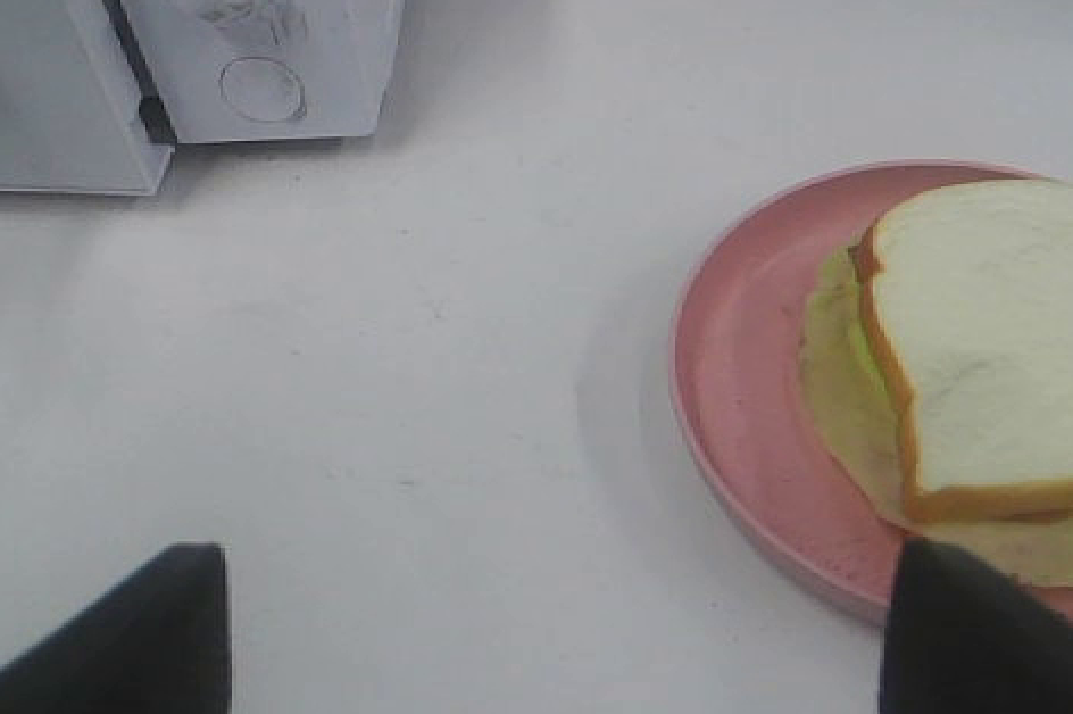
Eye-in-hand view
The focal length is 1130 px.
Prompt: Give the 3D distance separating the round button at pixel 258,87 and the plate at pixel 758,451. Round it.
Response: 27 cm

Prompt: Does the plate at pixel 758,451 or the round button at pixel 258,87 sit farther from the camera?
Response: The round button

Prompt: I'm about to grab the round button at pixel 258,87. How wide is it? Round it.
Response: 4 cm

